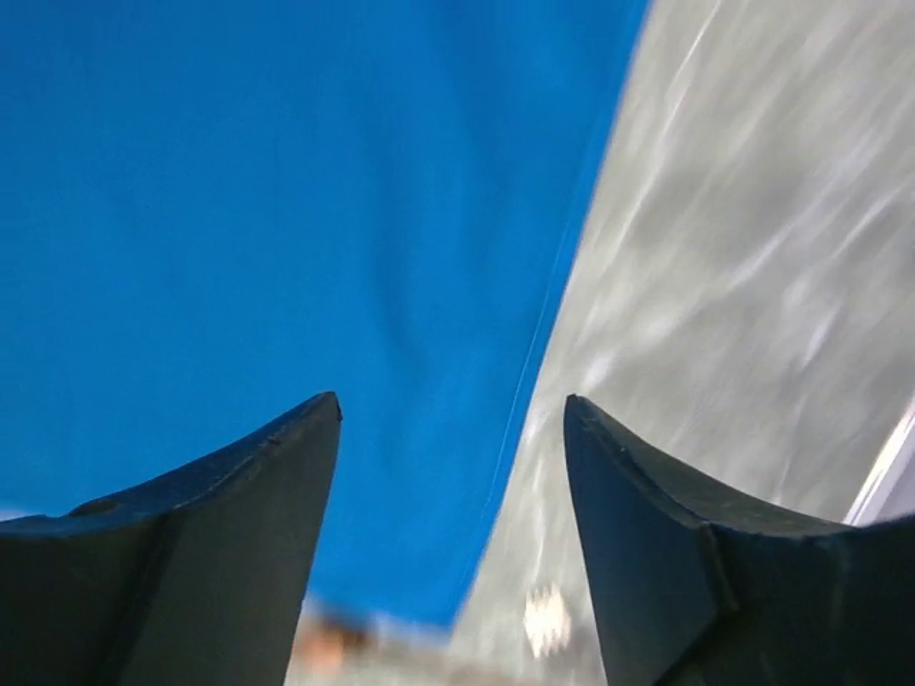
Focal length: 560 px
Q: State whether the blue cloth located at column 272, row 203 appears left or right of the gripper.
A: left
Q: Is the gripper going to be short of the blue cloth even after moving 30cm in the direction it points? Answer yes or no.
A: No.
